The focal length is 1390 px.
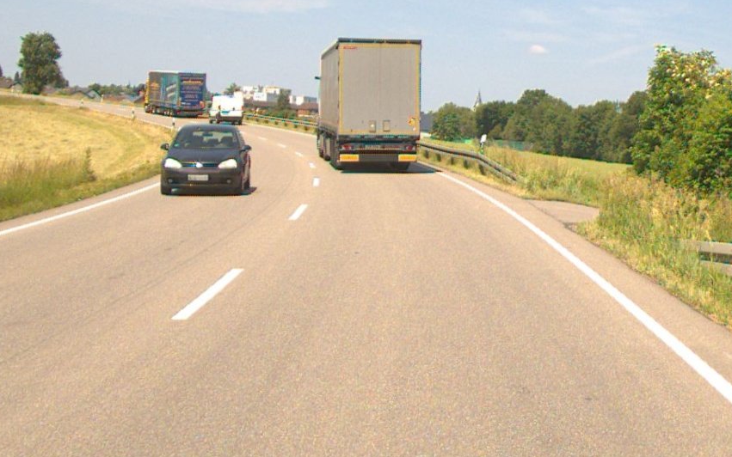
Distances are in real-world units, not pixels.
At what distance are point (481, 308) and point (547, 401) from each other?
4105mm

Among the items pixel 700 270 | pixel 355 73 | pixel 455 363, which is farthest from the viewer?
pixel 355 73

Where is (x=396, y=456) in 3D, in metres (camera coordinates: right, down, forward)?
(0.15, 1.03, 6.67)

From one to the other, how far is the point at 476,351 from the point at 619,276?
5038 mm

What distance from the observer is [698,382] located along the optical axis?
8387mm

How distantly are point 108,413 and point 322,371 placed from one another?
5.51 ft

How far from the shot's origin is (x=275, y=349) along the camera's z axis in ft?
32.6

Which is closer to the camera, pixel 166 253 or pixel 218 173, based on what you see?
pixel 166 253

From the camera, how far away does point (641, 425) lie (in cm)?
731

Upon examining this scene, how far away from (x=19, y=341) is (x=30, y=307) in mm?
1913

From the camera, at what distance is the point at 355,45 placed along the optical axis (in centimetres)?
4202

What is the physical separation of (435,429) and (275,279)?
734 centimetres

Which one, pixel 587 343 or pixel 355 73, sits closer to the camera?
pixel 587 343

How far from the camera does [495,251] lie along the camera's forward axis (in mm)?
17344

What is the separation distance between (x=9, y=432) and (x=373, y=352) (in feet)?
9.73

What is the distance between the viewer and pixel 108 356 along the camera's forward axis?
9661 millimetres

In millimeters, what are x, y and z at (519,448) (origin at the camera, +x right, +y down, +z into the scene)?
(751, 1026, 6833)

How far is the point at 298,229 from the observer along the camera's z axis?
68.9 feet

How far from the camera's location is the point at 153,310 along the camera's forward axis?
39.6 feet

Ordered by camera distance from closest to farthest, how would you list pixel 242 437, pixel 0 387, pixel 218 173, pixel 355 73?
pixel 242 437 → pixel 0 387 → pixel 218 173 → pixel 355 73

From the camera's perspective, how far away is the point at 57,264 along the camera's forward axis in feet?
53.0

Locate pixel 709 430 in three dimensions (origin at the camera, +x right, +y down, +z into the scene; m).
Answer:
(1.76, 1.00, 7.06)
